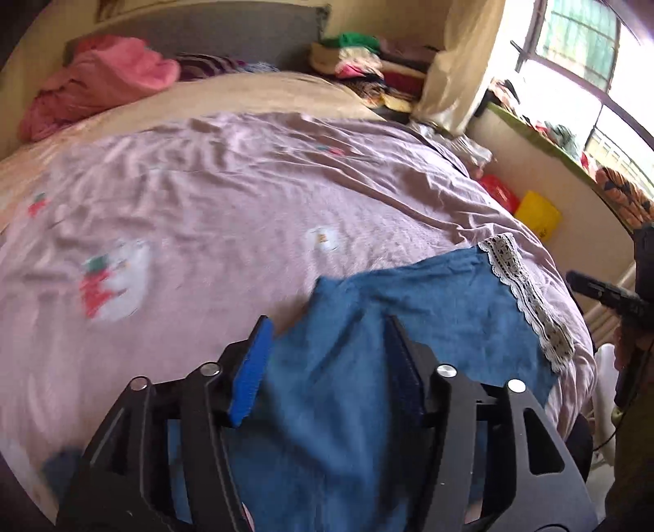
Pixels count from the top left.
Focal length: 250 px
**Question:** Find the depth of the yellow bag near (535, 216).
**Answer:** Maybe 102.8 centimeters.

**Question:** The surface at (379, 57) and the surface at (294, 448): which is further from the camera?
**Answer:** I'd go with the surface at (379, 57).

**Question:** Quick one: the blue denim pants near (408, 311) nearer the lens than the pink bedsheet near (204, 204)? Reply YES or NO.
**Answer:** YES

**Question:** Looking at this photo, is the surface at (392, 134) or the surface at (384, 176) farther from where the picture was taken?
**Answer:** The surface at (392, 134).

